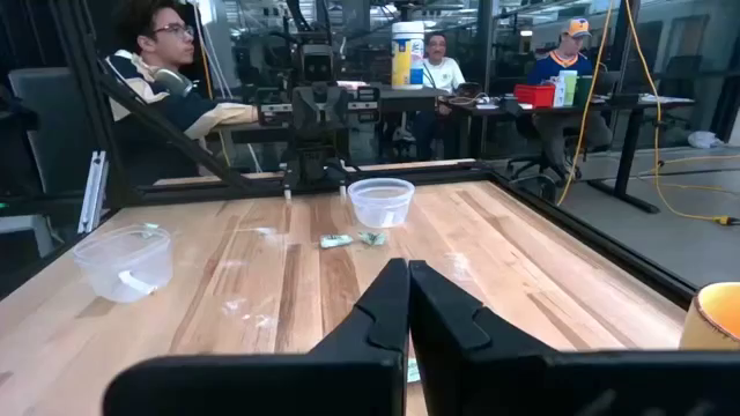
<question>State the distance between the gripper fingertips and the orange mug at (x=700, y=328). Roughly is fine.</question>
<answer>~21 cm</answer>
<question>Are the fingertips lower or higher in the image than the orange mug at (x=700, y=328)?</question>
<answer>higher</answer>
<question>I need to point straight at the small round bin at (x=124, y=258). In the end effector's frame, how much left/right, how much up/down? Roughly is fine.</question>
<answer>left: 28 cm, down: 13 cm</answer>
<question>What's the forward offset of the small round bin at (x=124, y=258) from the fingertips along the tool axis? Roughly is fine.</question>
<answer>~25 cm</answer>
